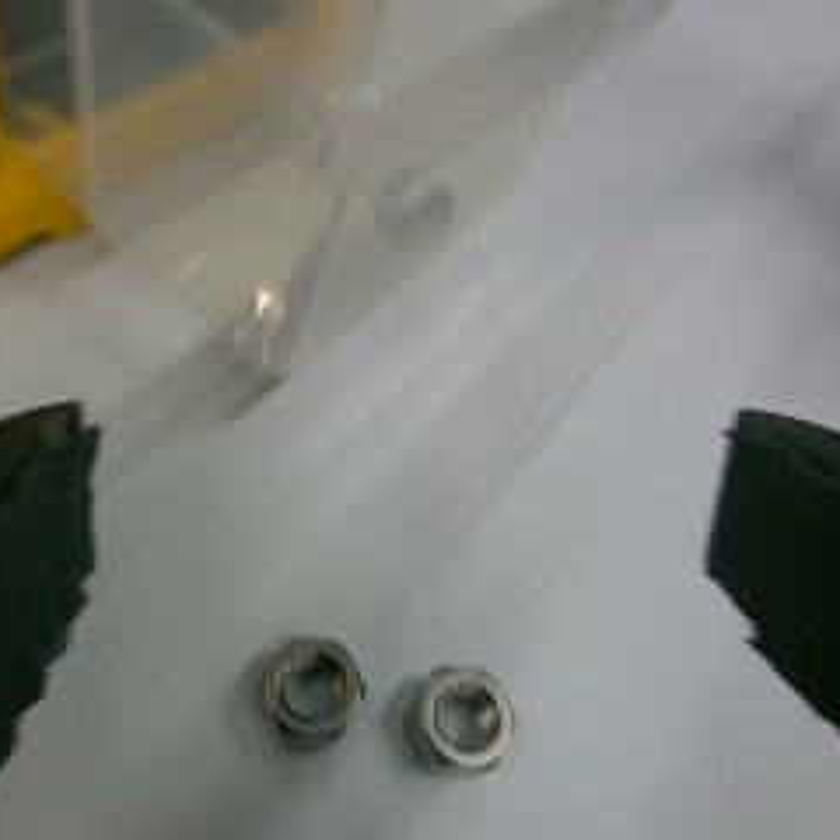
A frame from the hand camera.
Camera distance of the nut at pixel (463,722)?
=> About 17.2 cm from the camera.
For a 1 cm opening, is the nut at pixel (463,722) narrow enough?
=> No
